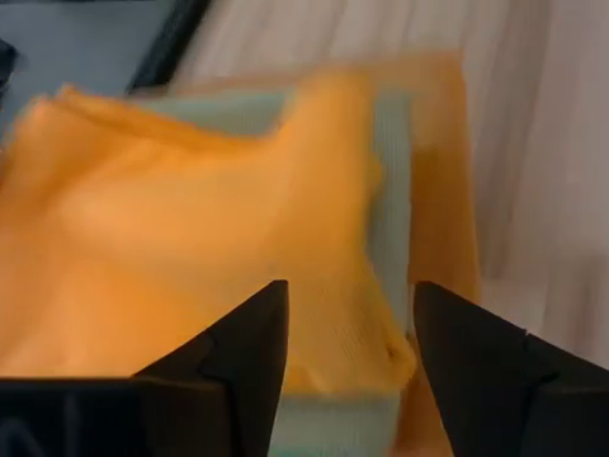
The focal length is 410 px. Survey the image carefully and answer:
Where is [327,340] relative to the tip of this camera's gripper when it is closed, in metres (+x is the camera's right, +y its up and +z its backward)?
(-0.007, -0.015, -0.022)

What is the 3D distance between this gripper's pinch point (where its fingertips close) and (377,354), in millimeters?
30

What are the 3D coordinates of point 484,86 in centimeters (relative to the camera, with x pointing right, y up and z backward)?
(10.2, 8.1, -23.0)

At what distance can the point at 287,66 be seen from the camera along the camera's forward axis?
27.7 cm

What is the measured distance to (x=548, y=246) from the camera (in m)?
0.188

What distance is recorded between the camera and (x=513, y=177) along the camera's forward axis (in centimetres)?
20.5

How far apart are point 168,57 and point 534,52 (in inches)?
9.87

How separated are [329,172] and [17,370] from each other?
0.158m

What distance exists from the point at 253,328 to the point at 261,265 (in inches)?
2.86

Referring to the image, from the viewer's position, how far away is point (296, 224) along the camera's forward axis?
0.146 meters

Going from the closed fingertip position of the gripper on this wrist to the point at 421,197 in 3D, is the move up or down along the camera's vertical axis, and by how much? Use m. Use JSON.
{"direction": "up", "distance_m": 0.036}

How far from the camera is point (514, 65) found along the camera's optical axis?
0.230 m

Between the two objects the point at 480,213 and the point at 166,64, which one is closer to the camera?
the point at 480,213

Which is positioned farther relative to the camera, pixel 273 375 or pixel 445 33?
pixel 445 33

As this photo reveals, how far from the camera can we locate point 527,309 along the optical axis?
18.0 centimetres

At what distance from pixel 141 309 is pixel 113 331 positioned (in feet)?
0.050

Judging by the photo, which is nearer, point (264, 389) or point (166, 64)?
point (264, 389)

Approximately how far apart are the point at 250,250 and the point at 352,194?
0.138 feet

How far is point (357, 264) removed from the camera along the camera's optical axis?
0.135 metres

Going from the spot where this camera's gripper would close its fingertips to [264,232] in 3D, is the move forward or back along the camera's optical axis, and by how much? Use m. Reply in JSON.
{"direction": "forward", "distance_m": 0.042}

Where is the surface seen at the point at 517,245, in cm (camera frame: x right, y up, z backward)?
(10.2, -0.8, -19.2)

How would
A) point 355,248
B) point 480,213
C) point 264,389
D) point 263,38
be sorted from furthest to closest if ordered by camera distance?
point 263,38 → point 480,213 → point 355,248 → point 264,389

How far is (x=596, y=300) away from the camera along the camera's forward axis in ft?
0.571

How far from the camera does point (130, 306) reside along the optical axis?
0.575 ft

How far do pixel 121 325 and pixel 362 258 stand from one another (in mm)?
107

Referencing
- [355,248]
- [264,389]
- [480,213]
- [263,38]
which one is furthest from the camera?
[263,38]

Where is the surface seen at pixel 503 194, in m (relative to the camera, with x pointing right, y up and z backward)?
(0.101, 0.017, -0.203)
